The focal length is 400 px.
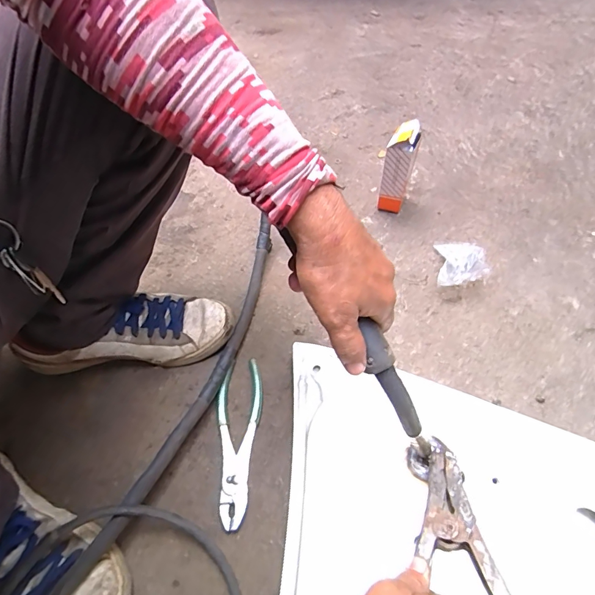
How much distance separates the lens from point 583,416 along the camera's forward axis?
1.602 feet

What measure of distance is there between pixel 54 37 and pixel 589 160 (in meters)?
0.871

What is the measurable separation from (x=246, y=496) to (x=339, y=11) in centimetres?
129.3

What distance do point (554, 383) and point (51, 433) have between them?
0.643 meters

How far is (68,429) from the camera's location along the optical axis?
51.3 centimetres

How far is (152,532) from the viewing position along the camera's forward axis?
0.448 metres

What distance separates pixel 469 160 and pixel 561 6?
73.7 cm

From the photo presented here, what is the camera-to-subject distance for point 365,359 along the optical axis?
1.058 feet

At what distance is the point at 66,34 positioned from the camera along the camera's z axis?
0.755ft

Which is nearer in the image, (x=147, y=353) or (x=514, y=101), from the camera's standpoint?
(x=147, y=353)

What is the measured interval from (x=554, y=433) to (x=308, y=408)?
10.73 inches

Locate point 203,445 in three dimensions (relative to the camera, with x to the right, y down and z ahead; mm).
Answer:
(-116, 182, 496)

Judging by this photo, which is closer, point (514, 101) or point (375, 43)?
point (514, 101)

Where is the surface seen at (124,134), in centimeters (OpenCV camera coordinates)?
(-13.6, -12.8, 31.6)

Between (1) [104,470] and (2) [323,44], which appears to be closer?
(1) [104,470]

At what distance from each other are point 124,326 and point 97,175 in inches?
8.63

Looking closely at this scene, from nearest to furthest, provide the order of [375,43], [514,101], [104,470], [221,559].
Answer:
[221,559], [104,470], [514,101], [375,43]

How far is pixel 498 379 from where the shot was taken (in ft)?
1.709

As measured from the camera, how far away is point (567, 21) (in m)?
1.037

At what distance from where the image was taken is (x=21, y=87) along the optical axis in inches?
11.71

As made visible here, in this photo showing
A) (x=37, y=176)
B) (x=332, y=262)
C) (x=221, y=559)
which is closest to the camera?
(x=332, y=262)

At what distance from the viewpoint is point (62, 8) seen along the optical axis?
221mm

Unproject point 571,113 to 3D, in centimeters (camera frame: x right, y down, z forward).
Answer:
(55.0, -37.0, 80.8)
